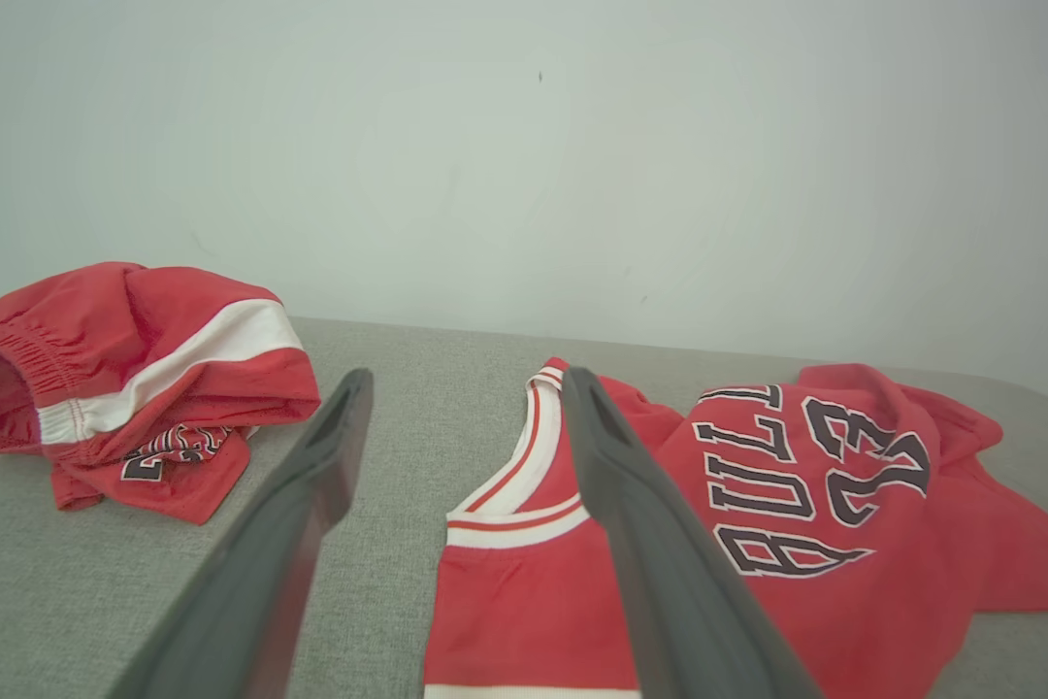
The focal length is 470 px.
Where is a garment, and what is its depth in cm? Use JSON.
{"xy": [122, 367], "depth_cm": 23.1}
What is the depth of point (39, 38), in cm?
48.8
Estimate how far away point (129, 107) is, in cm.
52.4
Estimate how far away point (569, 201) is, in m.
0.579
